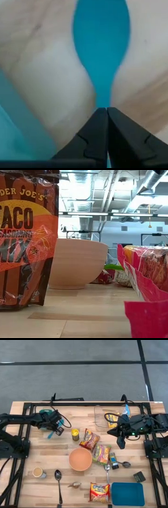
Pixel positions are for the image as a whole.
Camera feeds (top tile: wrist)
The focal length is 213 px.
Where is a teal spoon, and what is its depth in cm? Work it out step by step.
Location: (101, 32)
Opposite edges: (74, 46), (128, 46)
Size in pixels = 128 − 74 = 54 px
Physical size ≈ 3.5 cm
Depth = focal length × physical size / size in pixels = 213 × 3.5 / 54 = 13.8 cm
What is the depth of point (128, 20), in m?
0.14
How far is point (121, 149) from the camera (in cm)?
7.6
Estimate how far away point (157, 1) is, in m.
0.14
